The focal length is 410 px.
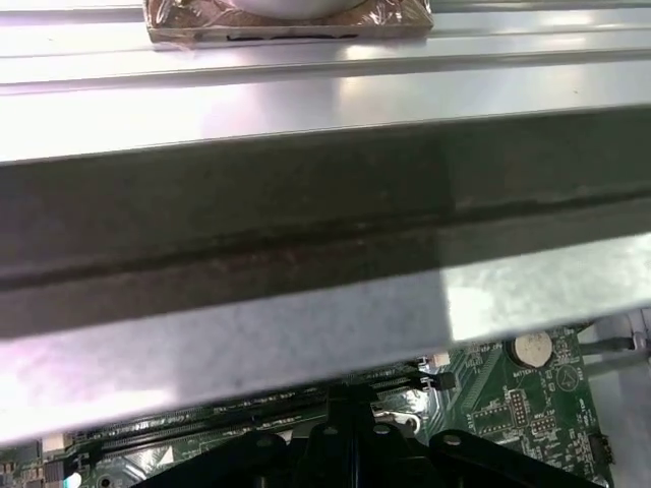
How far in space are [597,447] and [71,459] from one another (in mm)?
228

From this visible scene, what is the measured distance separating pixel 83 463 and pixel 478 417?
0.537 ft

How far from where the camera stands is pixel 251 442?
10.6cm

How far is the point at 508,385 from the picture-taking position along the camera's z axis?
0.191 m

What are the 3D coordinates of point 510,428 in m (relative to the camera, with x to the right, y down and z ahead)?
(0.088, 0.084, 0.187)

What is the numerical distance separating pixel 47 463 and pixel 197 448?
51 millimetres

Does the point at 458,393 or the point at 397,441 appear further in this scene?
the point at 458,393

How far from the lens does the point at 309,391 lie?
17.3 centimetres

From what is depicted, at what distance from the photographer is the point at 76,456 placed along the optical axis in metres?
0.144

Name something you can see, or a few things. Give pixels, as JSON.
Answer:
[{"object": "case wall", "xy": [305, 224]}]

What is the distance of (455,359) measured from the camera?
0.188 meters

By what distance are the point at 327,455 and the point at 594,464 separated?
6.79 inches

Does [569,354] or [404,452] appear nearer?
[404,452]

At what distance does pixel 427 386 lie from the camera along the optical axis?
0.173 m

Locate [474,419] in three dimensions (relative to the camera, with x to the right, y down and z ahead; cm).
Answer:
(7.0, 7.9, 18.5)

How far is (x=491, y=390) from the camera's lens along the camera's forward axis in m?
0.189

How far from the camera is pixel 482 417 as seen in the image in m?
0.186

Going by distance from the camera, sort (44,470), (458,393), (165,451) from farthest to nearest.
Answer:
(458,393)
(165,451)
(44,470)
